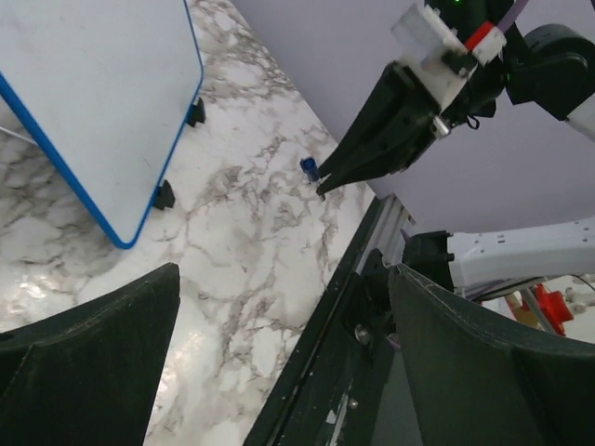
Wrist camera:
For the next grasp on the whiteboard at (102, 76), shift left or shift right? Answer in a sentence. Relative to the gripper, the whiteboard at (102, 76) is on the left.
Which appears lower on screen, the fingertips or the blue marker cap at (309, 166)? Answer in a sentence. In the frame, the fingertips appear lower than the blue marker cap at (309, 166).
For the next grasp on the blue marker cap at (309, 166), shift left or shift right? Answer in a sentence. Relative to the gripper, the blue marker cap at (309, 166) is on the right.
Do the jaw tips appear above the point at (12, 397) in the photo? Yes.
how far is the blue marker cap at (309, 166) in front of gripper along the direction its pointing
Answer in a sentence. The gripper's remaining advance to be level with the blue marker cap at (309, 166) is 17.0 cm.
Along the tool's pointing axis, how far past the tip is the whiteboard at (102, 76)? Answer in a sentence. The whiteboard at (102, 76) lies ahead of the gripper tips, along the gripper axis, by 17.8 cm.
